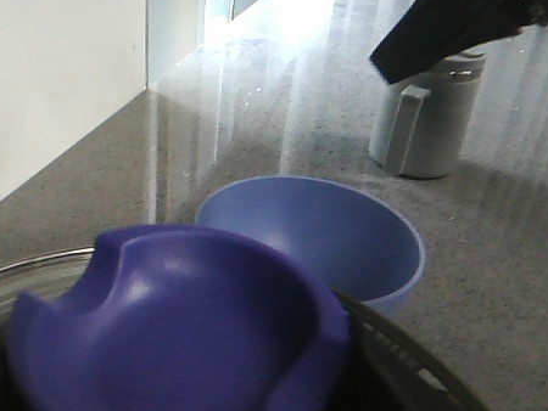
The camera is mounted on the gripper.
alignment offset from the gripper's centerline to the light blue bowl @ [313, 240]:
10.3 cm right, then 13.0 cm down
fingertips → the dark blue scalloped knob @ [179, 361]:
1.4 cm
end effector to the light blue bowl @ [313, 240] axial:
31.9 cm
